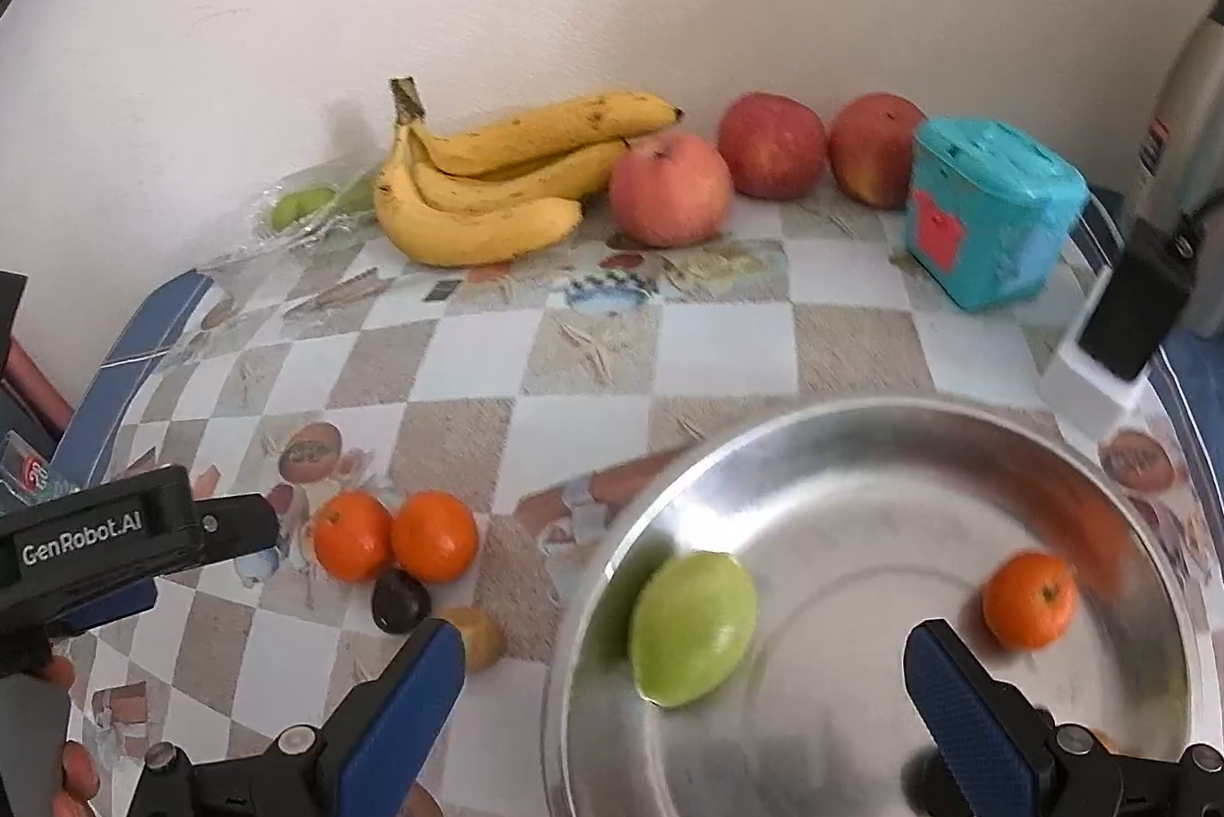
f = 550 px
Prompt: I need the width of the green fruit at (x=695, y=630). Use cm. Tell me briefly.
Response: roughly 4.0 centimetres

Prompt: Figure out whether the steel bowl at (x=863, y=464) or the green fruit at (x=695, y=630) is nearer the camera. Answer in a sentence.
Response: The green fruit is closest.

